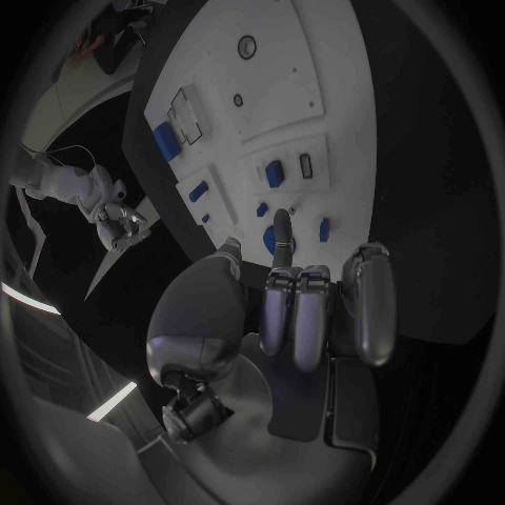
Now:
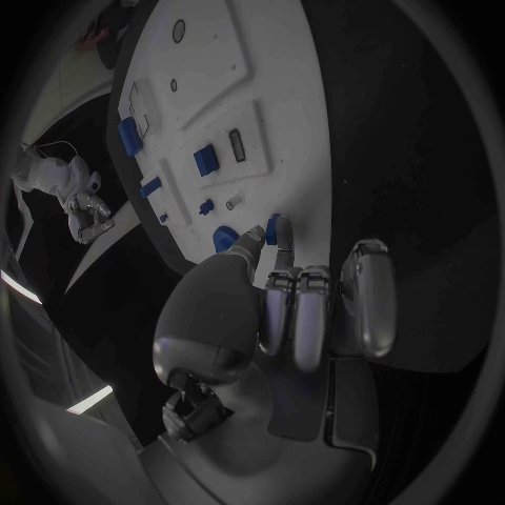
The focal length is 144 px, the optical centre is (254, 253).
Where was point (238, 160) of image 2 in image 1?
[304, 177]
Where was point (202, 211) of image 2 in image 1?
[259, 214]
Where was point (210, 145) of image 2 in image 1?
[278, 161]
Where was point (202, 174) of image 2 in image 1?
[272, 185]
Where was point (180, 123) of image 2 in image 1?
[243, 136]
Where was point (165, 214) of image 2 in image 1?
[207, 215]
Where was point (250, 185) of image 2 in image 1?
[310, 195]
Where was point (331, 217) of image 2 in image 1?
[370, 221]
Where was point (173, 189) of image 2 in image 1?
[221, 193]
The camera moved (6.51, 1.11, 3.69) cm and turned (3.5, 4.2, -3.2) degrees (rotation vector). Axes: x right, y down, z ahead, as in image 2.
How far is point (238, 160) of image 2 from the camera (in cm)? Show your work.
Match in image 1: (304, 177)
Lens distortion: too large to triangulate
Estimated depth ~ 12.1 cm
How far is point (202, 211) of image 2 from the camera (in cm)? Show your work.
Match in image 1: (259, 214)
Lens distortion: too large to triangulate
Estimated depth ~ 18.5 cm
